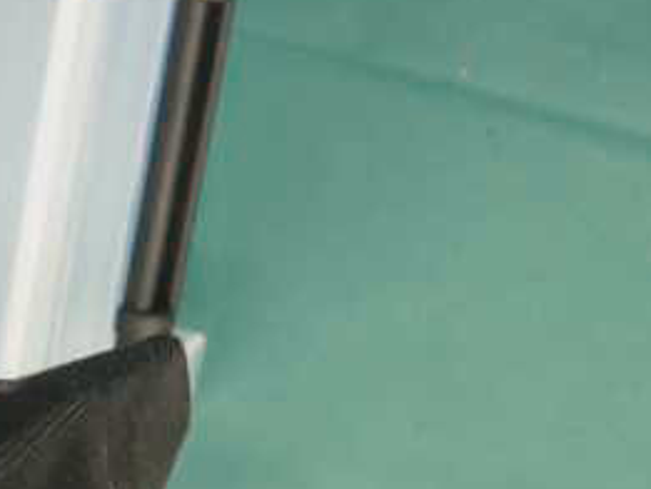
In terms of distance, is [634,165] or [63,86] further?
[634,165]

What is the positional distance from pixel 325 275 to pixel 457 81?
0.182ft

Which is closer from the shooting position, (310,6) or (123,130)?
(123,130)

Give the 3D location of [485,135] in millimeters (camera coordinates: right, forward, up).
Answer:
(36, 370, 25)

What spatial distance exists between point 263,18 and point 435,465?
4.44 inches

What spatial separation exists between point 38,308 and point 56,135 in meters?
0.02

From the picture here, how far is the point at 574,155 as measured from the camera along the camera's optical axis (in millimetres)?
368

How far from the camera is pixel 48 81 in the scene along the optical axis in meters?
0.21

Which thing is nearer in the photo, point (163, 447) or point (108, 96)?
point (163, 447)

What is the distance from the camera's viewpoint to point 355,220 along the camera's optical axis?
37.9 centimetres

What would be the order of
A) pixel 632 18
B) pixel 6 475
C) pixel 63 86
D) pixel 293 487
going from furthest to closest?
pixel 293 487 > pixel 632 18 > pixel 63 86 > pixel 6 475

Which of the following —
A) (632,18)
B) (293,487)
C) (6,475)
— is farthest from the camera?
(293,487)

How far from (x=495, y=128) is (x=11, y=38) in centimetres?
17.9

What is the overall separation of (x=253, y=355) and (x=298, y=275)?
0.02m

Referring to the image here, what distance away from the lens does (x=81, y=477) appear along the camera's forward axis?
0.14 m

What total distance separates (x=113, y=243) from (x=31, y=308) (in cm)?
1.6

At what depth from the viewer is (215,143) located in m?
0.38

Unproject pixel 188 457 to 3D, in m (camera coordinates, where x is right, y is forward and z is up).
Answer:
(-0.033, 0.398, -0.052)

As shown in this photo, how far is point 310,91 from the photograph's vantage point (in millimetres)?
375

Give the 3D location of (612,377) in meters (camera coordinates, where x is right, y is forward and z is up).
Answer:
(0.067, 0.376, -0.031)

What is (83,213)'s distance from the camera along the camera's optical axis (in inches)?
8.65

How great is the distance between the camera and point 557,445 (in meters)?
0.38

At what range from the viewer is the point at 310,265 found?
38.3cm
